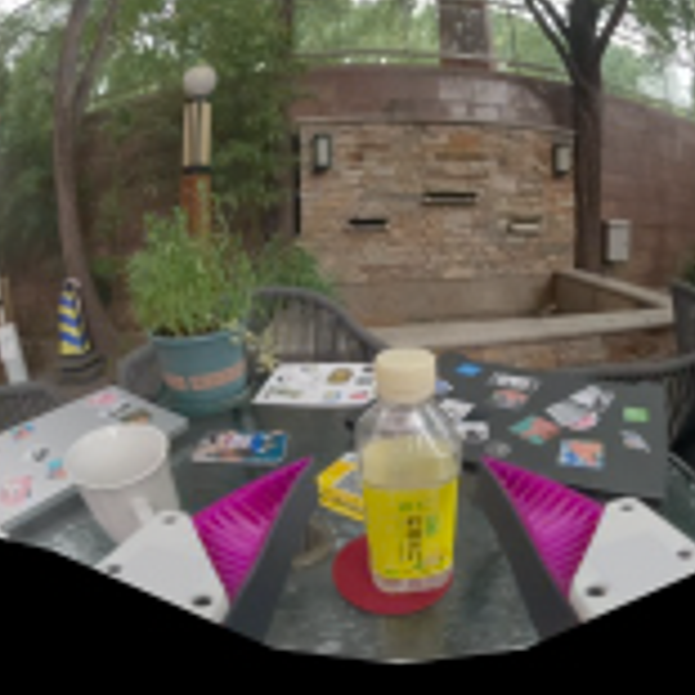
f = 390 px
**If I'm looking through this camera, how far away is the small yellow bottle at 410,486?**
about 0.6 feet

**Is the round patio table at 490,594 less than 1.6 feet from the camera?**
yes

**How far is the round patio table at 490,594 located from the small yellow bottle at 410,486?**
about 0.4 feet

